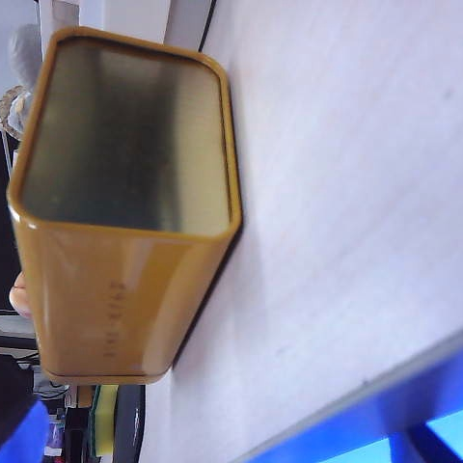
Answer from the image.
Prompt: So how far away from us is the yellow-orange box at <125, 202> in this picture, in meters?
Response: 0.118 m

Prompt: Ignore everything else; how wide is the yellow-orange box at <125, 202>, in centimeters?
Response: 6.0 cm

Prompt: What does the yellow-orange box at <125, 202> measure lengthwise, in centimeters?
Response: 15.6 cm

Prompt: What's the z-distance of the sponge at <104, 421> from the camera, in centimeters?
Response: 63.7 cm

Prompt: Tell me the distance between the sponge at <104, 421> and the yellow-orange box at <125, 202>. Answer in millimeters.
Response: 620 mm

